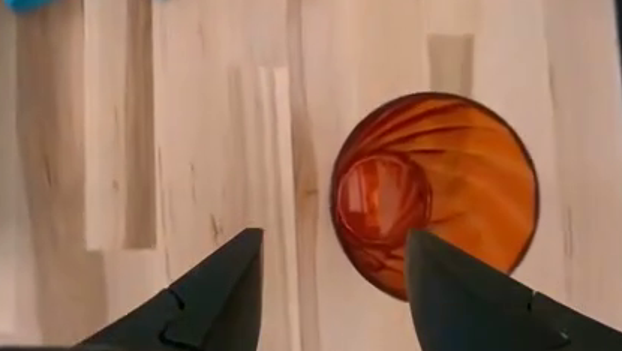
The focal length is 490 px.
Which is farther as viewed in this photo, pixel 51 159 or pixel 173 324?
pixel 51 159

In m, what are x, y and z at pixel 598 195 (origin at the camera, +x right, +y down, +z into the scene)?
(0.199, 0.014, 0.339)

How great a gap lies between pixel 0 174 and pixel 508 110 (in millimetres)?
337

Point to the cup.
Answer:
[433,192]

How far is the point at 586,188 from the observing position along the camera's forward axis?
33.9 centimetres

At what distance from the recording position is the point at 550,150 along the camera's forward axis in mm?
338

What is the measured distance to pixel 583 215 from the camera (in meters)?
0.337

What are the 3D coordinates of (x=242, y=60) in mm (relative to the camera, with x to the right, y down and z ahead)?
(-46, -76, 319)

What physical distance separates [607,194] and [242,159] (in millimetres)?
253

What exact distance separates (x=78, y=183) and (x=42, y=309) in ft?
0.267

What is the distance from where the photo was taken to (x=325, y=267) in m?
0.318

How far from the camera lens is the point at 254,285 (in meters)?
0.088

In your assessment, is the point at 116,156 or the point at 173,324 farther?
the point at 116,156

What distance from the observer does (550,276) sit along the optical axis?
0.332 m

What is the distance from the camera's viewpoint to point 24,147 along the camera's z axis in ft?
0.993

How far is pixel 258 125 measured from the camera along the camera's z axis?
0.318 meters

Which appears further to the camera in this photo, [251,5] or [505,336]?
[251,5]

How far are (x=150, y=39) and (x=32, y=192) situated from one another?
0.124 meters
